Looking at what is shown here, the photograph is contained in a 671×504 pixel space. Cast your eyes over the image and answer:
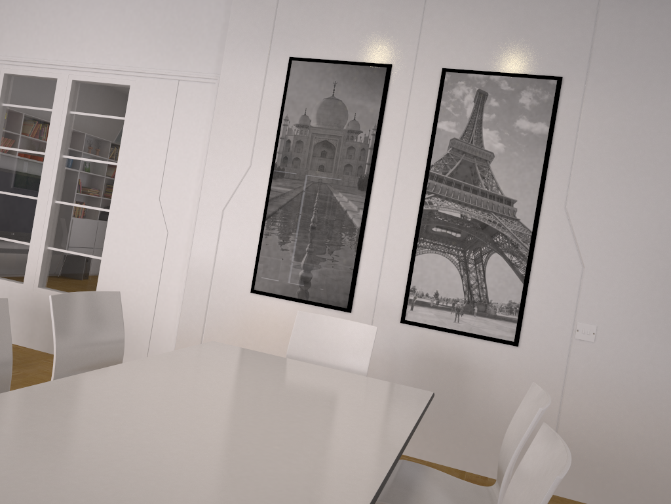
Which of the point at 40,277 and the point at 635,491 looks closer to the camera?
the point at 635,491

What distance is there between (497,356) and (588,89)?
5.99 feet

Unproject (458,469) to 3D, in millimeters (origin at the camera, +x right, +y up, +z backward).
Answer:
(816, -1523, -3858)

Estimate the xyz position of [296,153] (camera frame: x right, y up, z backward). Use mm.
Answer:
(-286, 635, -4268)

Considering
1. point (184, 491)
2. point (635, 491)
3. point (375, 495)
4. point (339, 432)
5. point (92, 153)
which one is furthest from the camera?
point (92, 153)

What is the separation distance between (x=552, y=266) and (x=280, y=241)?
1.89 metres

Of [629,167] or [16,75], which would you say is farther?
[16,75]

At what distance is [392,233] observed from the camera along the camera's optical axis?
406 cm

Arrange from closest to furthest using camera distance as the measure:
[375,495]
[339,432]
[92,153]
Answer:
[375,495] < [339,432] < [92,153]

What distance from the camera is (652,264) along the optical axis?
11.8ft

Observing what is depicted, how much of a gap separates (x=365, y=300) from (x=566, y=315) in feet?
4.33

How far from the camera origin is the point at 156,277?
15.6 ft

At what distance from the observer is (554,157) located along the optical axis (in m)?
3.78

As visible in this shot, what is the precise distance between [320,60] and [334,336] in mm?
2113

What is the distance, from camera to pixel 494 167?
3.87 m

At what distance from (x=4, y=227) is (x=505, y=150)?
439 cm

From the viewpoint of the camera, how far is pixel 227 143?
445 cm

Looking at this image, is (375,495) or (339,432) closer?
(375,495)

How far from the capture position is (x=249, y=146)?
4.40 m

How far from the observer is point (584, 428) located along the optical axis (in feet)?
12.0

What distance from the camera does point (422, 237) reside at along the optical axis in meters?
3.98

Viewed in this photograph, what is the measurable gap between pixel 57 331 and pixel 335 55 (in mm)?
2723

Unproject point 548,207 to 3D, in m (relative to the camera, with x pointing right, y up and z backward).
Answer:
(1.39, 0.21, -3.78)
